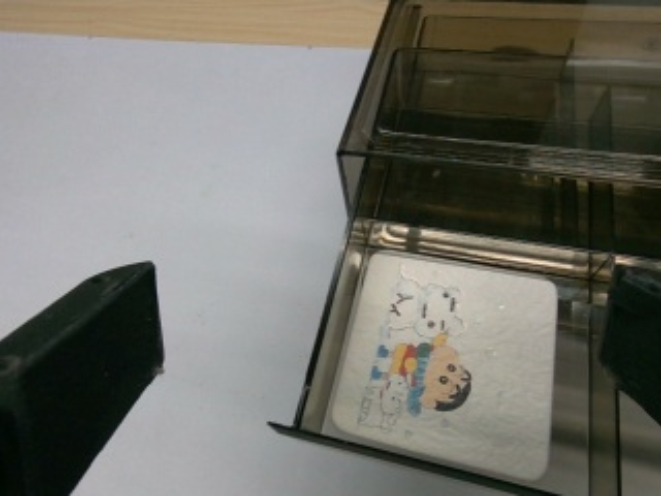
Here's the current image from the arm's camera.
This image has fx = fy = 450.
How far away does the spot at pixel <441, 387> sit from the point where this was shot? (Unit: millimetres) 122 mm.
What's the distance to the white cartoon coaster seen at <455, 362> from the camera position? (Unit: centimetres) Its depth is about 12.5 cm.
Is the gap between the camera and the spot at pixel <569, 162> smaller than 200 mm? yes
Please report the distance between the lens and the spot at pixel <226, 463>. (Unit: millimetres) The spot at pixel <226, 463> sits about 191 mm away.
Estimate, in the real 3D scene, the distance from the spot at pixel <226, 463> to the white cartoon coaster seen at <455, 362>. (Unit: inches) About 4.7 in, straight-line.
